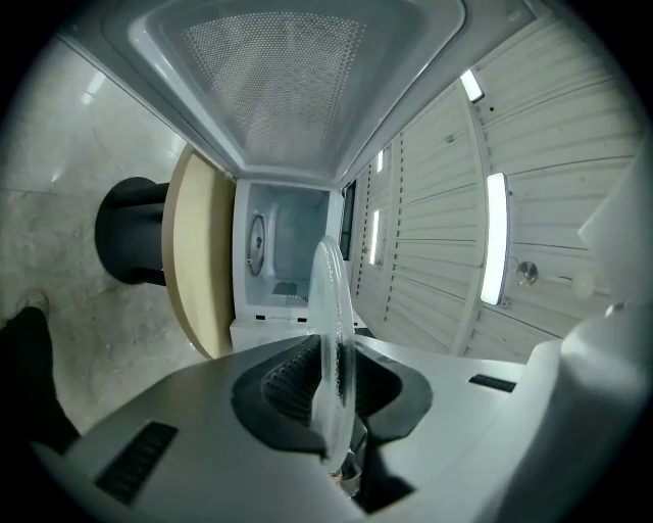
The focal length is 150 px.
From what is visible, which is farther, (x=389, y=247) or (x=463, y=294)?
(x=389, y=247)

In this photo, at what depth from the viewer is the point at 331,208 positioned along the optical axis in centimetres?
34.2

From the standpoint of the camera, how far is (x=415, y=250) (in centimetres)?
269.1

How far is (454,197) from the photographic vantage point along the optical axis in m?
1.824

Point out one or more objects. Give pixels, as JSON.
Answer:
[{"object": "plate", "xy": [332, 328]}]

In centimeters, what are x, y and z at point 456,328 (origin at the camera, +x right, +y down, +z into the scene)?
(179.6, 93.7, 165.4)

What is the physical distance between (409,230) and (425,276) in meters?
1.028

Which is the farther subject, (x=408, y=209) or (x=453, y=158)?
(x=408, y=209)

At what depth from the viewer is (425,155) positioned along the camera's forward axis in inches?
91.77

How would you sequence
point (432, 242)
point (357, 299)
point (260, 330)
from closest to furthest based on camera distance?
point (260, 330) → point (432, 242) → point (357, 299)

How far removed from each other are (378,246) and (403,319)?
5.812 feet

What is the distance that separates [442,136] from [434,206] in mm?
1307

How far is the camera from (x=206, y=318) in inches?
9.89

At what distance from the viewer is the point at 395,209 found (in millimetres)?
3323

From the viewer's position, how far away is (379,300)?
12.115ft

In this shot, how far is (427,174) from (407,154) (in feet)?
3.101

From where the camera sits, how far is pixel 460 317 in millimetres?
1632

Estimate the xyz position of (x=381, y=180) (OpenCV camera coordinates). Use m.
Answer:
(1.591, -2.326, 4.046)
